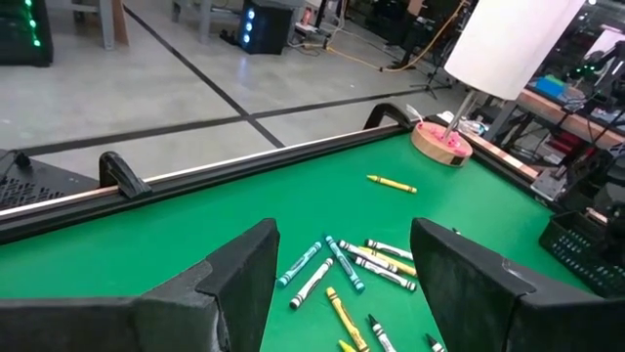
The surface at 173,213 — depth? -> about 33cm
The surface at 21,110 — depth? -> about 109cm
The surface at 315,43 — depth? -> about 239cm
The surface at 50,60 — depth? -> about 130cm
